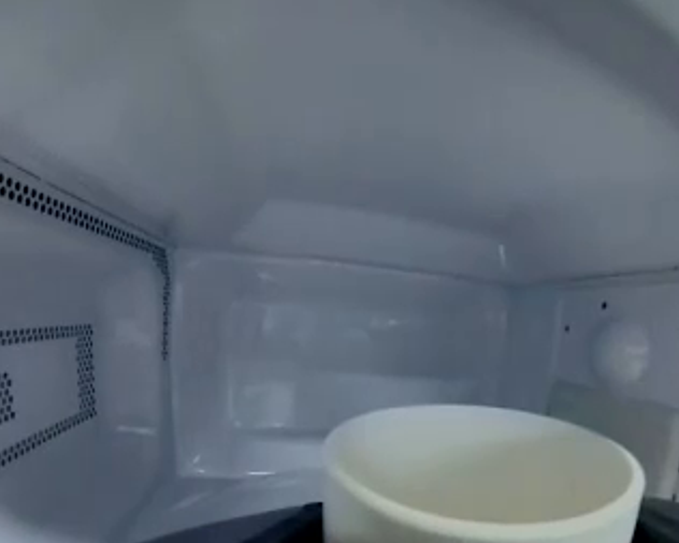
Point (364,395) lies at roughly 272 mm from the camera.
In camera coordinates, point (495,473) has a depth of 79 mm.
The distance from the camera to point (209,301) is 272 mm.
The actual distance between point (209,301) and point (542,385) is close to 271 mm.
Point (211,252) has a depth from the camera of 276 mm.
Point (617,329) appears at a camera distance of 140 mm.
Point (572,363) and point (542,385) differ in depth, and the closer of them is point (572,363).
